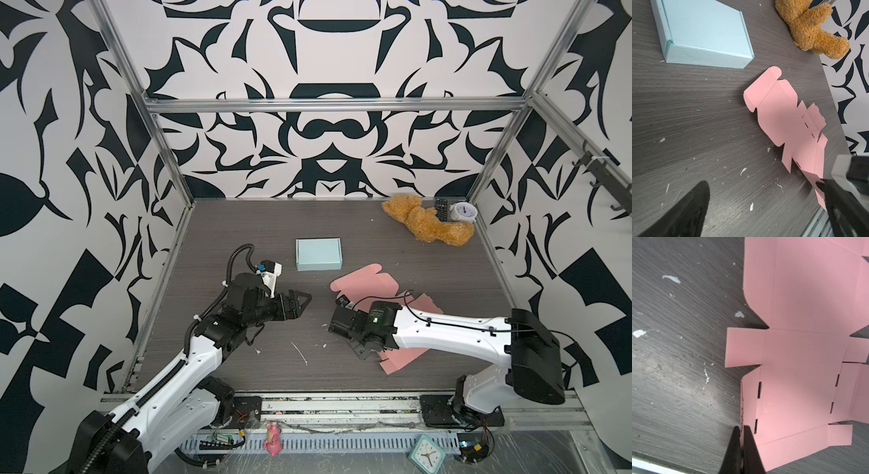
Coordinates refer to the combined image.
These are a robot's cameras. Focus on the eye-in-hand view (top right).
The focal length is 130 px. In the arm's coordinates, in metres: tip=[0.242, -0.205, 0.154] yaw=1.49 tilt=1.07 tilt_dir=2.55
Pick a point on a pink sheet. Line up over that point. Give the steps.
Pink sheet: pixel (778, 114)
Where the gripper would land: (698, 182)
Gap right in the image ≈ 0.163 m
Gap up in the image ≈ 0.141 m
Image right, in the arm's axes = (cos(yaw), sin(yaw)) = (cos(1.49), sin(1.49)) = (0.081, 0.997)
Image up, in the arm's axes = (-sin(yaw), cos(yaw)) = (-0.997, 0.081)
Move = gap right × image right + gap up × image up = 0.163 × (0.081, 0.997) + 0.141 × (-0.997, 0.081) = (-0.127, 0.174) m
Goal = tip + move = (0.242, -0.205) + (-0.127, 0.174) = (0.115, -0.031) m
Distance to move = √((-0.127)² + 0.174²) = 0.215 m
Lined up before the move (within 0.02 m)? 0.215 ≥ 0.02, so no
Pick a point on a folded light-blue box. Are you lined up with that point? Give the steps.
Folded light-blue box: pixel (702, 30)
Where the gripper would land: (698, 182)
Gap right in the image ≈ -0.047 m (measured parallel to the ground, though from here the point appears right of the landing spot)
Gap up in the image ≈ 0.207 m
Image right, in the arm's axes = (cos(yaw), sin(yaw)) = (cos(1.49), sin(1.49)) = (0.081, 0.997)
Image up, in the arm's axes = (-sin(yaw), cos(yaw)) = (-0.997, 0.081)
Move = gap right × image right + gap up × image up = -0.047 × (0.081, 0.997) + 0.207 × (-0.997, 0.081) = (-0.210, -0.030) m
Goal = tip + move = (0.242, -0.205) + (-0.210, -0.030) = (0.032, -0.235) m
Distance to move = √((-0.210)² + (-0.030)²) = 0.212 m
Lined up (within 0.02 m)? 0.212 ≥ 0.02, so no
